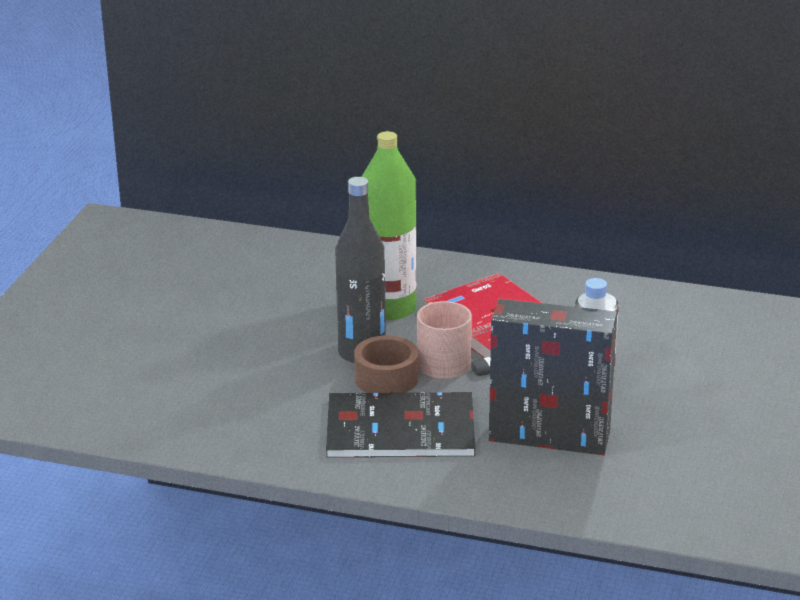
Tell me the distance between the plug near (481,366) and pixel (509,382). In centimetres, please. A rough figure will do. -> 20
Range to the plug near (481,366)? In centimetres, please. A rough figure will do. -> 282
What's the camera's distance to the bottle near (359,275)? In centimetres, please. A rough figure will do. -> 278
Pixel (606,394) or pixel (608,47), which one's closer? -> pixel (606,394)
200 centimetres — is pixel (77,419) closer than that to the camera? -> no
